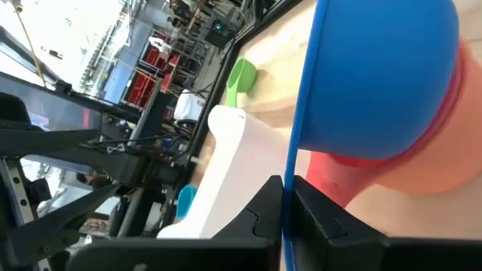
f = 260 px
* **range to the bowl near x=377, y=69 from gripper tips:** 2 in.
